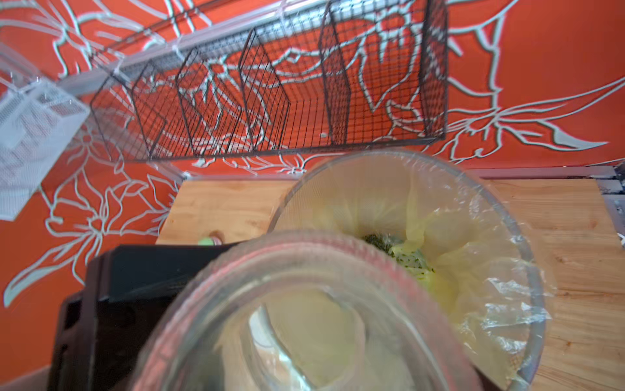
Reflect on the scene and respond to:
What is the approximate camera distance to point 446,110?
203mm

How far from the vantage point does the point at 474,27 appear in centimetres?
28.0

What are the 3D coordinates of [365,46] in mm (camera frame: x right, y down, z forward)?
(89, -201, 326)

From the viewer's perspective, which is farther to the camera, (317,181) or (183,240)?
(183,240)

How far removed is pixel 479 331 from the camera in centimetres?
17.6

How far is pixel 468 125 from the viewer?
0.417 m

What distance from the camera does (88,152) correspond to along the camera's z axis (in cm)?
62.3

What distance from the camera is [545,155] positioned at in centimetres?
43.9

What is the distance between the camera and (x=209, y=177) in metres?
0.803

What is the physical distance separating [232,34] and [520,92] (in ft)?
1.484

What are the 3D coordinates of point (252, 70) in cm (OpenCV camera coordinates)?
(-9.8, -20.5, 39.9)

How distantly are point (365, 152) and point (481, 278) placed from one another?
0.546 ft

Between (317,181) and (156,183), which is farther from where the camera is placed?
(156,183)

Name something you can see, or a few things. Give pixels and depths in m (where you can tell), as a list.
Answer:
- open jar [304,321]
- liner [473,270]: 0.208 m
- tea leaves [381,241]: 0.473 m
- bin [503,212]: 0.198 m

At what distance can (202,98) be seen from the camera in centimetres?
48.5

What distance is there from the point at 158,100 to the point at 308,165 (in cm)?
39.7

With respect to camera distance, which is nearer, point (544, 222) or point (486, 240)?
point (486, 240)

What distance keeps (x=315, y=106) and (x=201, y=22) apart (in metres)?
0.226
